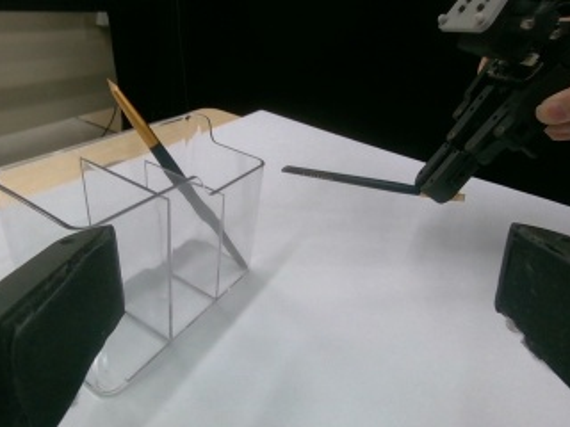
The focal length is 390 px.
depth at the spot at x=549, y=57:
247 mm
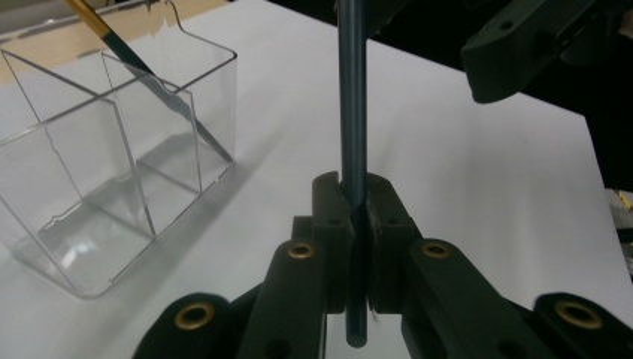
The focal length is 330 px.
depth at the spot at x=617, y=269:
240 mm
